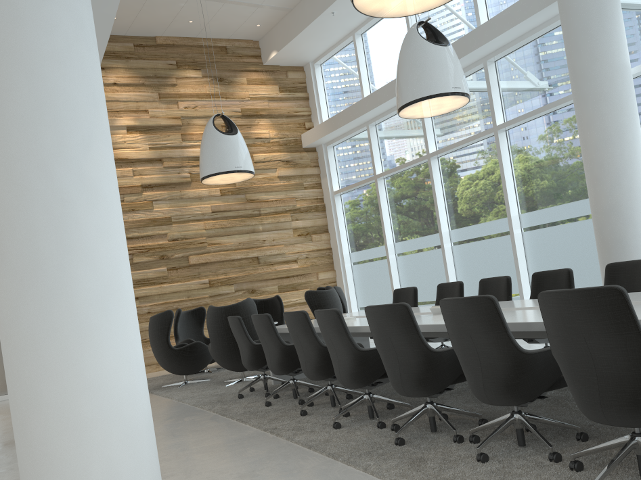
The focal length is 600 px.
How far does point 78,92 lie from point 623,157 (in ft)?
20.0

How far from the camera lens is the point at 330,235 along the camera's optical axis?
1352 cm

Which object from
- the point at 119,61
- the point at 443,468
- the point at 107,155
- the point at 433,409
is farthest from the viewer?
the point at 119,61

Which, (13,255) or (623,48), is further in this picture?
(623,48)

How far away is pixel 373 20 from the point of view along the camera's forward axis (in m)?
11.9

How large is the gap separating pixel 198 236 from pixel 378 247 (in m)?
3.70

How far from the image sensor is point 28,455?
2.72m

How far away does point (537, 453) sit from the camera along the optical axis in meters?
3.40

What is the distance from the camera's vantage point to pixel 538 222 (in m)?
9.05

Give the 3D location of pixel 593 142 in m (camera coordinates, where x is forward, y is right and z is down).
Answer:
(7.13, 3.18, -1.12)

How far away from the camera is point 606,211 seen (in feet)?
23.1

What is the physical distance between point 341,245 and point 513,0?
603 centimetres

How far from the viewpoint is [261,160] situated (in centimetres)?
1306

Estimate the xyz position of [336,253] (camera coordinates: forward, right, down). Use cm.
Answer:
(1340, 35, 31)

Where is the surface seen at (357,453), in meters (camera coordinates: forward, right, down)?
(3.93, 0.25, 1.43)

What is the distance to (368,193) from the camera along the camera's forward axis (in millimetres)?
12626

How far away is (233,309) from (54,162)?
5.32 m

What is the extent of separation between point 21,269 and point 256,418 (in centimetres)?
330

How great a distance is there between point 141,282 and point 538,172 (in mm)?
7447

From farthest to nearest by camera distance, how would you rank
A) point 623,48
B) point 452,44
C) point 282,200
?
point 282,200 → point 452,44 → point 623,48

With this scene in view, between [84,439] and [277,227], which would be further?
[277,227]

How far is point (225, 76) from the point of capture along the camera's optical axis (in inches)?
512

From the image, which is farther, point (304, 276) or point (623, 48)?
point (304, 276)
